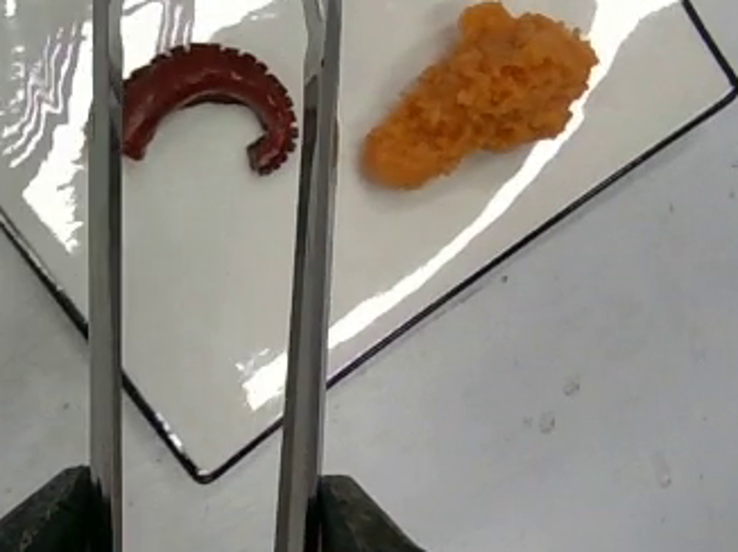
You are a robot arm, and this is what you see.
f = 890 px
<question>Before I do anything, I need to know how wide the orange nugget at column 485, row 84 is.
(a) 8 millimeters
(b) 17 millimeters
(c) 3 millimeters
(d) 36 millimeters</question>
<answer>d</answer>
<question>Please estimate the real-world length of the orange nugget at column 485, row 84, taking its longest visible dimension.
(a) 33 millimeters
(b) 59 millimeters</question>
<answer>b</answer>
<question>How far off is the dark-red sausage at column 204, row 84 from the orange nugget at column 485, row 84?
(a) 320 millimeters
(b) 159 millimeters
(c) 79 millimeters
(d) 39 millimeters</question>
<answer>c</answer>
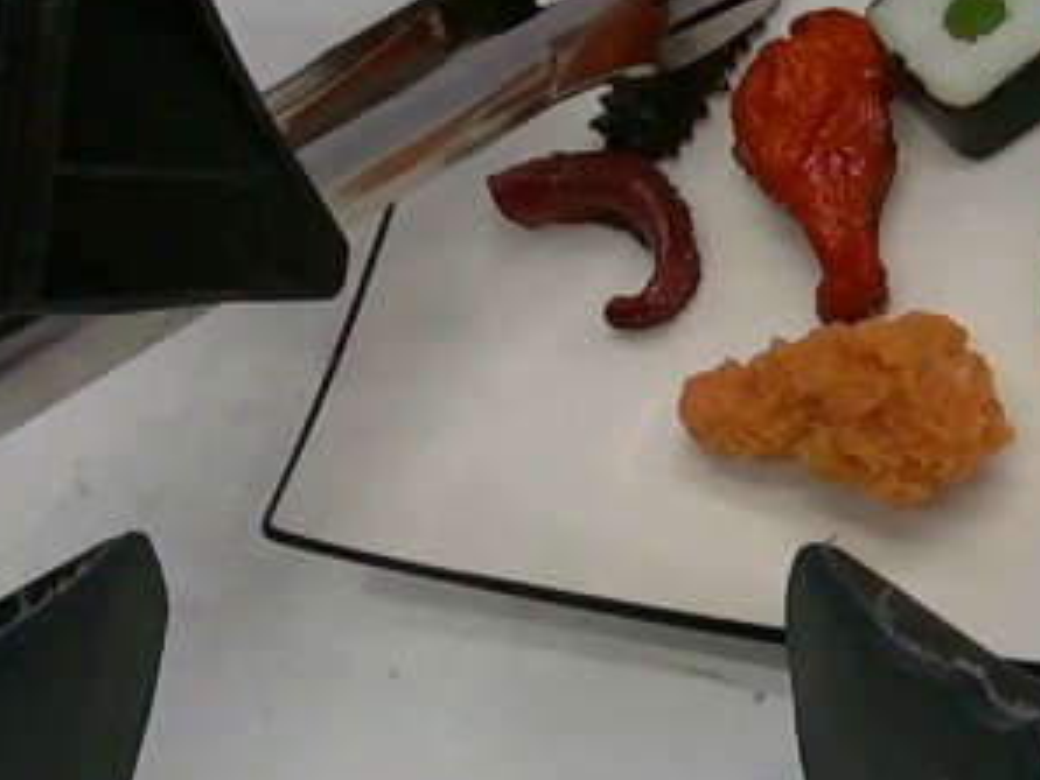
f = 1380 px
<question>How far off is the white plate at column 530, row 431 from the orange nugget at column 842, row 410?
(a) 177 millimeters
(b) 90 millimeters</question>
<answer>b</answer>
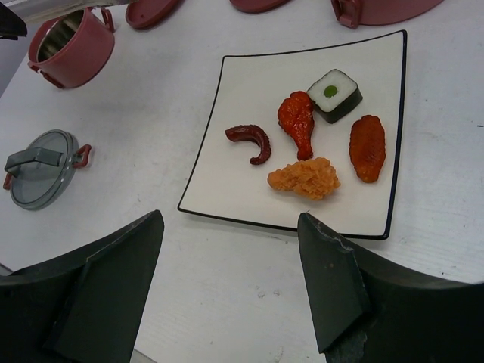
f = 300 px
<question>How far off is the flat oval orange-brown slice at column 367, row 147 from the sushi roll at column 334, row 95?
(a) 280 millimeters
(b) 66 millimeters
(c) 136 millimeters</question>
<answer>b</answer>
